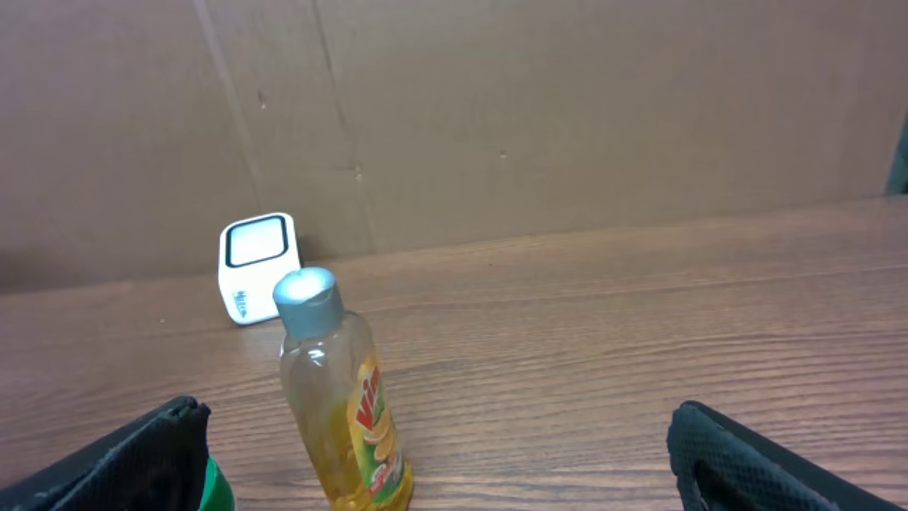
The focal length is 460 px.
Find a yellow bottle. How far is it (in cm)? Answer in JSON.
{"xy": [329, 361], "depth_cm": 22.8}
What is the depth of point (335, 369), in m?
0.229
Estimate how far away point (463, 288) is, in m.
0.529
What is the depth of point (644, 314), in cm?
43.2
